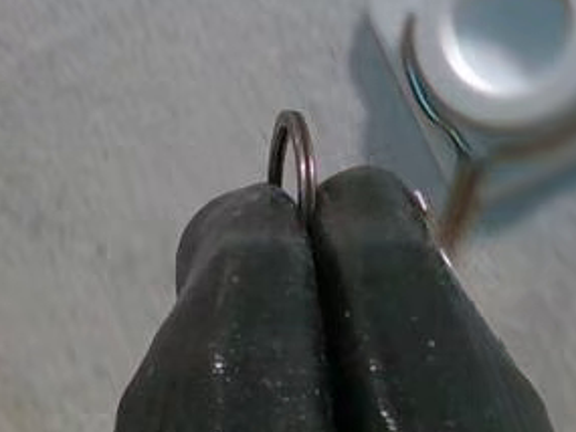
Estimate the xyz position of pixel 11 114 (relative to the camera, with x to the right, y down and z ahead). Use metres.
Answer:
(-0.066, -0.024, 0.192)

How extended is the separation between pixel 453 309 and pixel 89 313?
0.125 meters

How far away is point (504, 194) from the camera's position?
12.4 cm

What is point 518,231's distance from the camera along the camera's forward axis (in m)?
0.124

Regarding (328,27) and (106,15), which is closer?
(328,27)

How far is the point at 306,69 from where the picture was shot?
0.468 ft

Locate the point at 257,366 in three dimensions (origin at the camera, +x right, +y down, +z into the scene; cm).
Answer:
(-0.2, 1.1, 6.2)

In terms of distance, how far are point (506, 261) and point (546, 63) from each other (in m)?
0.030

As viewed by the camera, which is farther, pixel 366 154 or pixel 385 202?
pixel 366 154

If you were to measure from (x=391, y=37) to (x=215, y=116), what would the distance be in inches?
1.59

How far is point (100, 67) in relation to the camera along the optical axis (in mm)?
172

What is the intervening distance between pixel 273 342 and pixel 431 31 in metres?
0.074

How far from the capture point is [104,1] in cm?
17.0

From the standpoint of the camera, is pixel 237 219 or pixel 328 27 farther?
pixel 328 27

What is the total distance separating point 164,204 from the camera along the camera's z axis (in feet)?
0.541

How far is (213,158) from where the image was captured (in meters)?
0.156

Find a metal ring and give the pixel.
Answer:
(290, 150)

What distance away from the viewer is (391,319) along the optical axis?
0.068m
